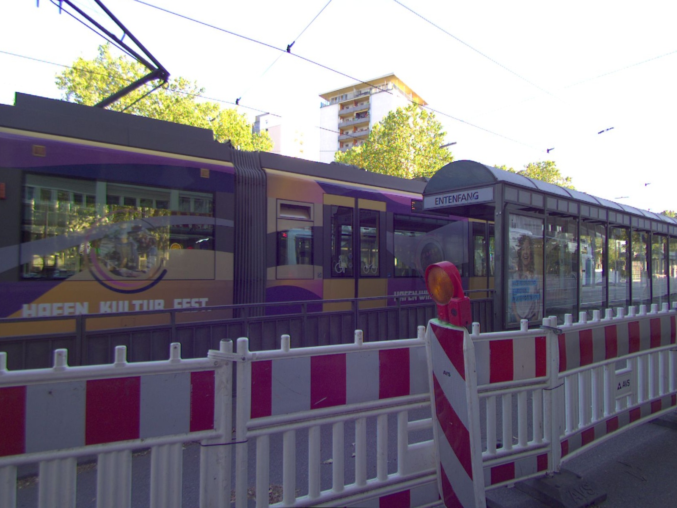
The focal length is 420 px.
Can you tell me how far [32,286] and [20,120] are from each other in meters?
1.94

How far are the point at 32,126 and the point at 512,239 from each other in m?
7.04

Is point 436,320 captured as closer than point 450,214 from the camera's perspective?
Yes

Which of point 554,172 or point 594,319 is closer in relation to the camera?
point 594,319

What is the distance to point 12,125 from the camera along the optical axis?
4872 millimetres

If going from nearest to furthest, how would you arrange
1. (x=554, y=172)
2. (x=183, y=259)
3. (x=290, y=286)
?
(x=183, y=259), (x=290, y=286), (x=554, y=172)

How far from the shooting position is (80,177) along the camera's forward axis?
16.8ft

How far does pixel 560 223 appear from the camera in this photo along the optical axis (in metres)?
11.7

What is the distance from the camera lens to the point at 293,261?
22.9ft

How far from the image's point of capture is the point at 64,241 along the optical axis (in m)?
5.02

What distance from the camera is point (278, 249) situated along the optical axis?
7.04 meters

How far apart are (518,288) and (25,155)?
734cm

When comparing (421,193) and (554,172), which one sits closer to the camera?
(421,193)

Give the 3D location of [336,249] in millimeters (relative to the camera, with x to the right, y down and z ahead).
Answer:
(-41, -75, 7501)

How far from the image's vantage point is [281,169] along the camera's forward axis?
7.01 meters

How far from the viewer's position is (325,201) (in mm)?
7348

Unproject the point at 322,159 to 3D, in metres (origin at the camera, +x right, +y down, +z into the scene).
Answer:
(-0.32, -1.76, 8.06)

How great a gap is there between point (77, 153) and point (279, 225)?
9.94ft

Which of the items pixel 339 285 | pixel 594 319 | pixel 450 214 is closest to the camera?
pixel 594 319

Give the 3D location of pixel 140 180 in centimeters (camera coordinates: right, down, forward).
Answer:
(-261, -93, 542)

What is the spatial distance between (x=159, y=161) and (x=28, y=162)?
1483 mm

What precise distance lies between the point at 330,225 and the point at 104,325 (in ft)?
12.5

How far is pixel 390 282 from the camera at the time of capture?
328 inches
